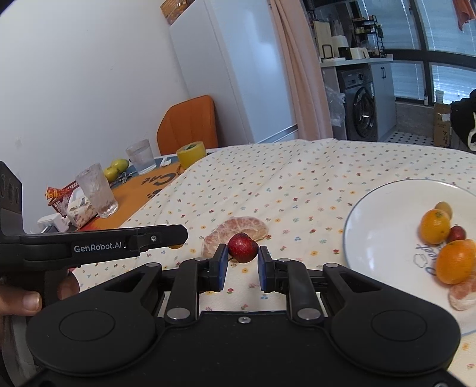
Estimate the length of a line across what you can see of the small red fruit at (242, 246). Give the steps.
True size: about 1.6 cm
Edges: (233, 258), (250, 238)
Apparent size = sqrt((250 - 233)^2 + (258 - 238)^2) = 26 px
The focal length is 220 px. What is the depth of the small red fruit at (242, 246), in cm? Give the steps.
Distance from the camera = focal length * true size / apparent size = 220 * 1.6 / 26 = 13.5 cm
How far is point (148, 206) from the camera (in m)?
0.44
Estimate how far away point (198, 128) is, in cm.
113.5
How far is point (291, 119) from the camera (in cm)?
117.8
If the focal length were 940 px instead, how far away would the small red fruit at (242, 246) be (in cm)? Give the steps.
Distance from the camera = focal length * true size / apparent size = 940 * 1.6 / 26 = 57.8 cm
